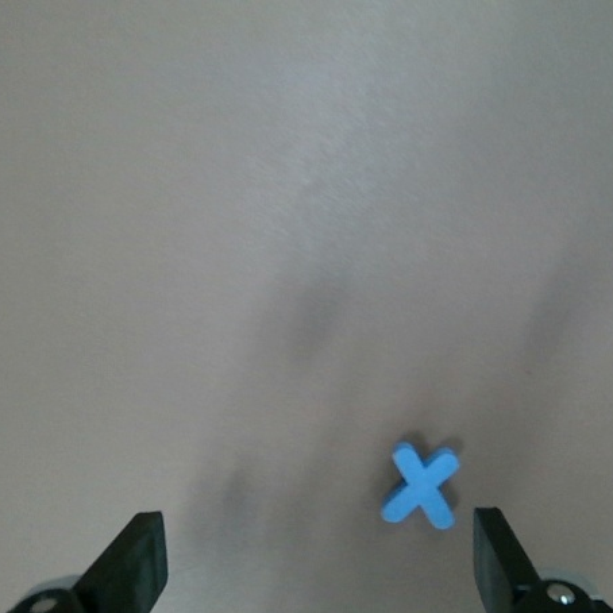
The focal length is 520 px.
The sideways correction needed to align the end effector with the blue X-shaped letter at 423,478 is 4 centimetres right.
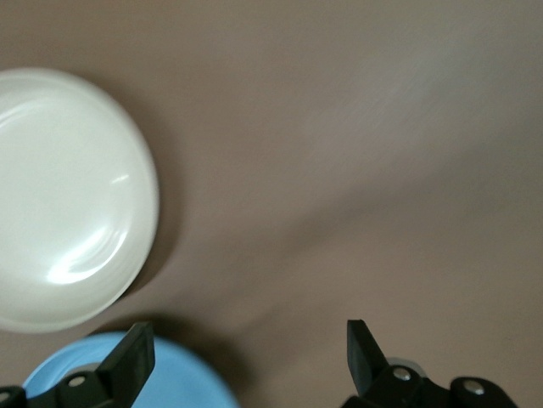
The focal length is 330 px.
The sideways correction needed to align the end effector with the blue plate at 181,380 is 6 centimetres left.
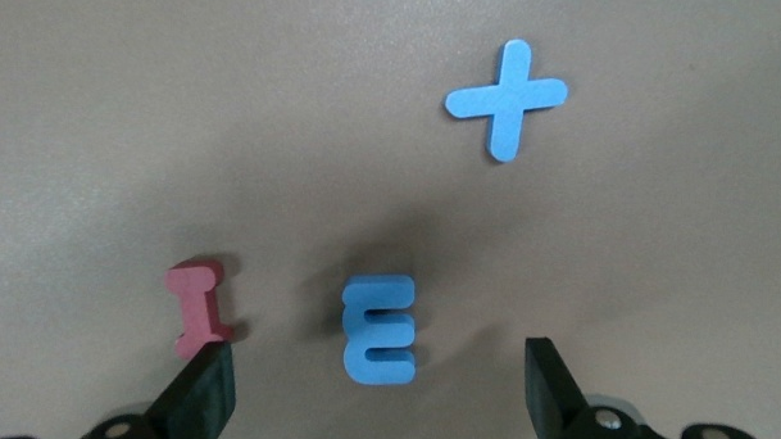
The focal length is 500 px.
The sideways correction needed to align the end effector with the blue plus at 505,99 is 4 centimetres right.
